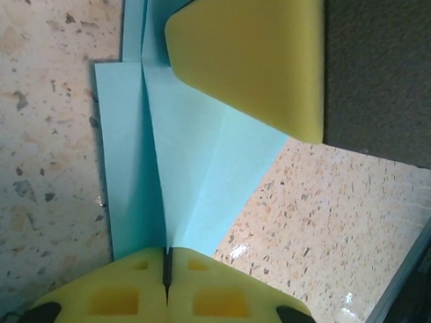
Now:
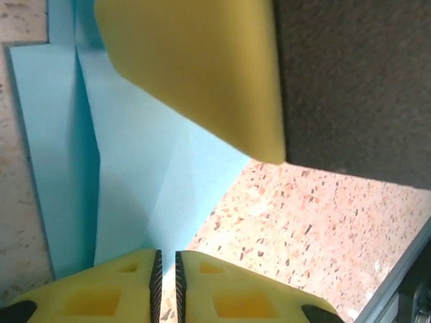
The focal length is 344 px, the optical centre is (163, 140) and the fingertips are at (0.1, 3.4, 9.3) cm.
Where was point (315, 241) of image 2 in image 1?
[312, 264]
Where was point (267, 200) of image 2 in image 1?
[273, 219]
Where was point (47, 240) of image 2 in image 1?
[95, 235]
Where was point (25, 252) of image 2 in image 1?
[73, 245]
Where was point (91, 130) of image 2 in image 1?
[150, 135]
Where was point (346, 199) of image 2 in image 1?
[337, 226]
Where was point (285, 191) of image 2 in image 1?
[287, 212]
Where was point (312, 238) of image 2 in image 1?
[310, 261]
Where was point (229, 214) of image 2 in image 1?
[241, 228]
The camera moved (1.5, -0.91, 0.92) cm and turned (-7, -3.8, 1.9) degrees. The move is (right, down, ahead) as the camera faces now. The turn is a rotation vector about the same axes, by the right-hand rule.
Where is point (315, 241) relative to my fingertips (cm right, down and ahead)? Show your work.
In image 1: (312, 264)
Lens distortion: small
Corrected for the turn = (312, 264) rotated by (7, 3.8, -1.9) degrees = (337, 216)
Parallax in y = 216 - 241 = -25 px
Pixels from centre = 216 - 140 = 76 px
Depth = (focal length * move down - pixels from centre * move ahead) / parallax = (344 * (-0.91) - 76 * 0.92) / (-25) = (-313.04 - 69.92) / (-25) = -382.96 / (-25) = 15.3 cm
Right of the camera = (x - centre x) * depth / focal length = (315 - 163) * 15.3 / 344 = 6.8 cm
Down from the camera = (y - centre y) * depth / focal length = (241 - 140) * 15.3 / 344 = 4.5 cm
Offset = (right, down, depth) - fingertips = (6.8, 4.5, 15.3) - (0.1, 3.4, 9.3) = (6.7, 1.1, 6.0) cm
Is that point where the fingertips would close? no
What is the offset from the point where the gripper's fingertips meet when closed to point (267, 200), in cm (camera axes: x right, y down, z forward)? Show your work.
In image 1: (273, 219)
Lens distortion: small
Corrected for the turn = (273, 219) rotated by (7, 3.8, -1.9) degrees = (298, 173)
Parallax in x = 298 - 267 = 31 px
Pixels from centre = 298 - 163 = 135 px
Depth = (focal length * move right - pixels from centre * move ahead) / parallax = (344 * 1.5 - 135 * 0.92) / 31 = (516 - 124.2) / 31 = 391.8 / 31 = 12.6 cm
Right of the camera = (x - centre x) * depth / focal length = (267 - 163) * 12.6 / 344 = 3.8 cm
Down from the camera = (y - centre y) * depth / focal length = (200 - 140) * 12.6 / 344 = 2.2 cm
Offset = (right, down, depth) - fingertips = (3.8, 2.2, 12.6) - (0.1, 3.4, 9.3) = (3.7, -1.2, 3.3) cm
Is that point where the fingertips would close? no
